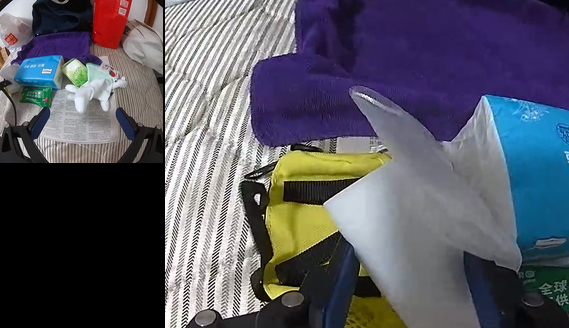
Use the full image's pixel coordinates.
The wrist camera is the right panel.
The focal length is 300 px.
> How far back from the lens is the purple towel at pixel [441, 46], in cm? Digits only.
25.2
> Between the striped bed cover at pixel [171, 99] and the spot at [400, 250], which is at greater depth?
striped bed cover at pixel [171, 99]
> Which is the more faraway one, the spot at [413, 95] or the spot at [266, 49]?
spot at [266, 49]
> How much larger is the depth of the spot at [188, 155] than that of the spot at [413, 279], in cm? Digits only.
7.2
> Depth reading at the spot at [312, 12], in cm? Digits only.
20.1
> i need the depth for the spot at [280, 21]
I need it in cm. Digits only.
26.3
